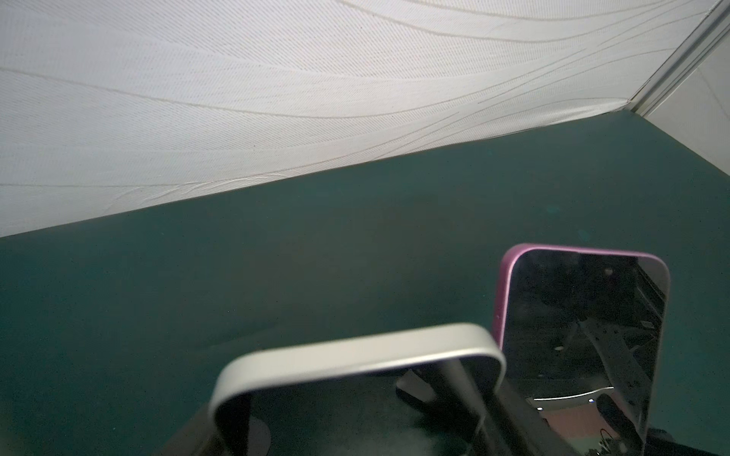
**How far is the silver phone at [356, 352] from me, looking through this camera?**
6 centimetres

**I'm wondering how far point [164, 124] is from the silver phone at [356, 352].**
29 centimetres

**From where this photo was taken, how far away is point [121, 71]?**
20 centimetres

